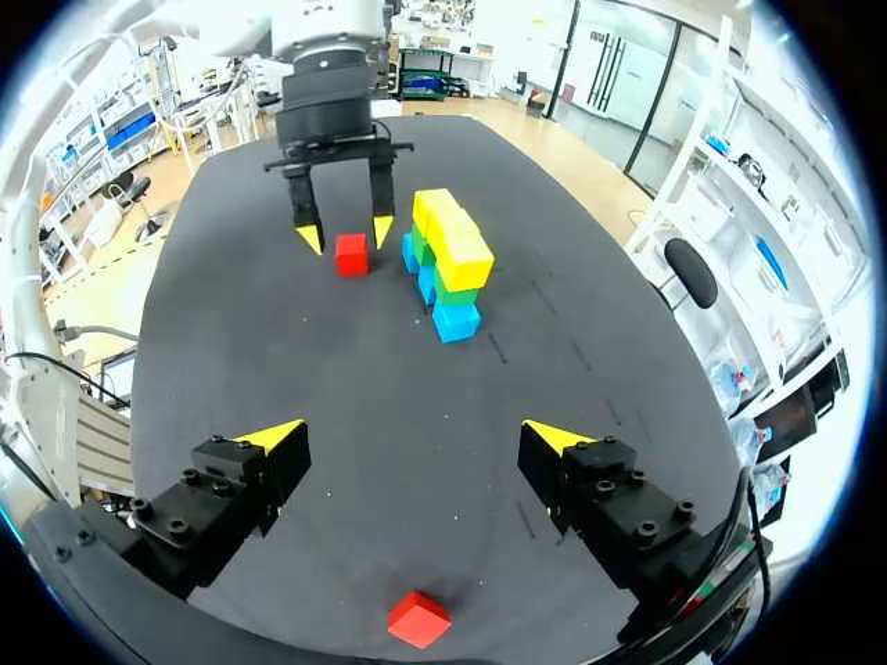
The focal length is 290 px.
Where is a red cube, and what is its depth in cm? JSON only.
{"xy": [352, 262], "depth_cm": 27.6}
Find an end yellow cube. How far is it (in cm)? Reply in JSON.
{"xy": [448, 222], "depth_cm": 21.3}
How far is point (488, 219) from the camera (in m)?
0.364
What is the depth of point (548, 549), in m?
0.162
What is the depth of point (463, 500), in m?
0.185
